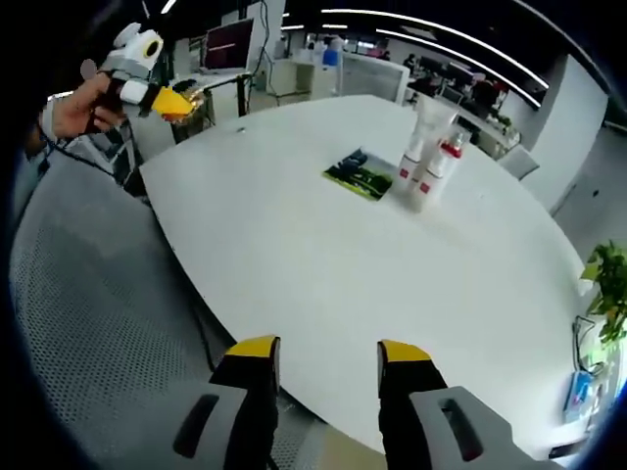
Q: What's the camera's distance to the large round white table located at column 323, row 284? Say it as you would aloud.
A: two hundred thirty-nine millimetres
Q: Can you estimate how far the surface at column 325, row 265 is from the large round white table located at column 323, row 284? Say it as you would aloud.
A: twenty-five millimetres
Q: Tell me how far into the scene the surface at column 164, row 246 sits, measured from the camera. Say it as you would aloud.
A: two hundred fifty-three millimetres
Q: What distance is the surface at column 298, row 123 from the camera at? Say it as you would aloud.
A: five hundred four millimetres
